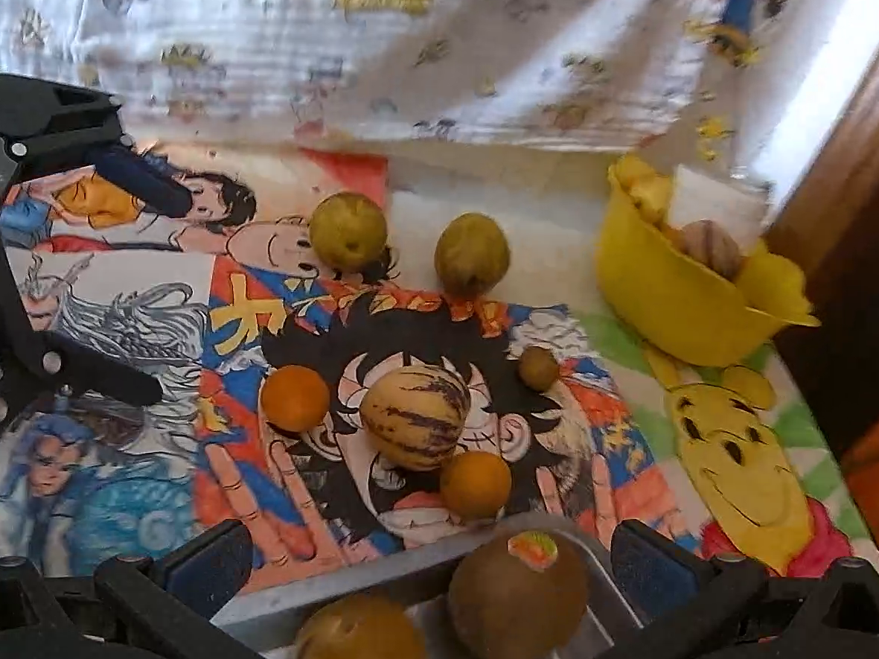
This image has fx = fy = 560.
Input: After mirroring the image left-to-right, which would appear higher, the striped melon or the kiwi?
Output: the striped melon
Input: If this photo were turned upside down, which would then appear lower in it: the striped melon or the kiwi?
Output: the striped melon
